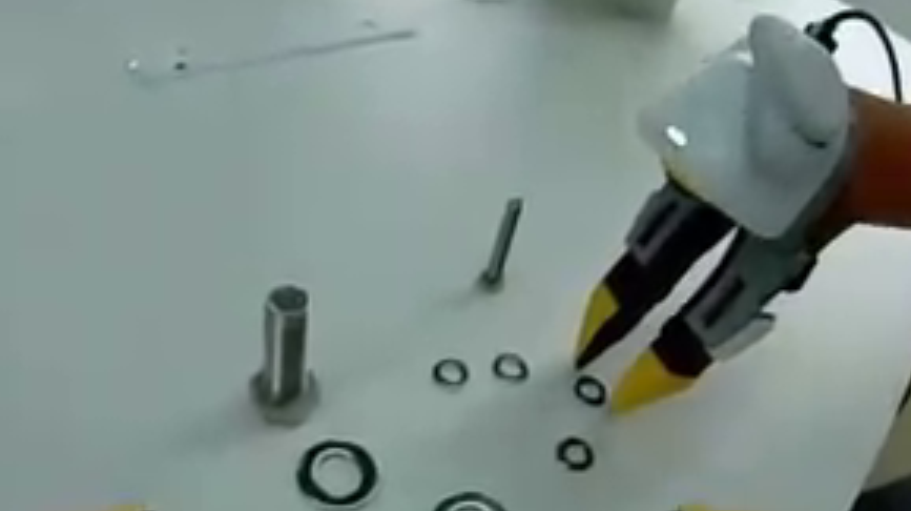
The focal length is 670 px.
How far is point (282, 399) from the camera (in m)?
0.298
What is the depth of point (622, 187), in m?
0.513
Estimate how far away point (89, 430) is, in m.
0.274
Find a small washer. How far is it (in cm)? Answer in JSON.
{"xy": [319, 452], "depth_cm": 28.8}
